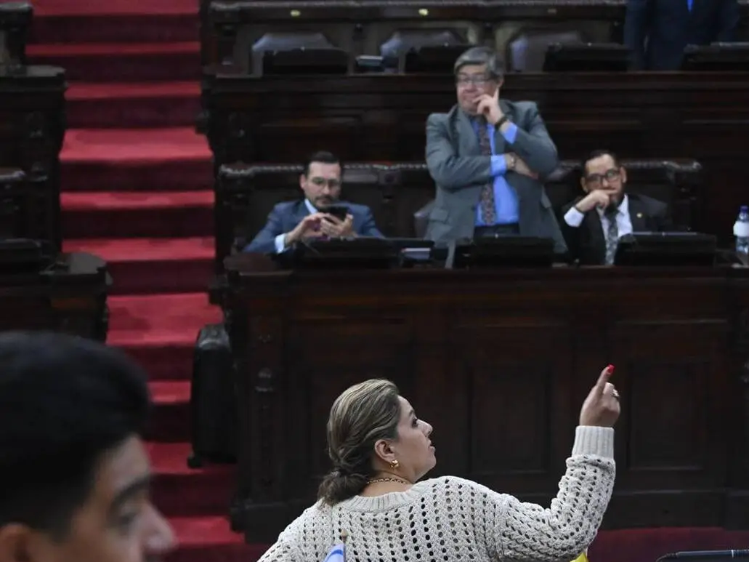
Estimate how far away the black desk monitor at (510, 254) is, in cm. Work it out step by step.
Edge pixels: (453, 252), (554, 251)
True size ~ 31.3 cm
Size in the image = sqrt((554 - 453)**2 + (252 - 251)**2) = 101 px
Focal length ~ 3170 px
Depth = focal length * true size / size in the image = 3170 * 31.3 / 101 = 982.4 cm
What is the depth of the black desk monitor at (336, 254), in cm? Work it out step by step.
Edge pixels: (274, 255), (398, 253)
True size ~ 38.3 cm
Size in the image = sqrt((398 - 274)**2 + (255 - 253)**2) = 124 px
Depth = focal length * true size / size in the image = 3170 * 38.3 / 124 = 979.1 cm
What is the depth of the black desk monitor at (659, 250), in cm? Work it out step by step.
Edge pixels: (616, 249), (716, 249)
True size ~ 31.1 cm
Size in the image = 716 - 616 = 100 px
Depth = focal length * true size / size in the image = 3170 * 31.1 / 100 = 985.9 cm
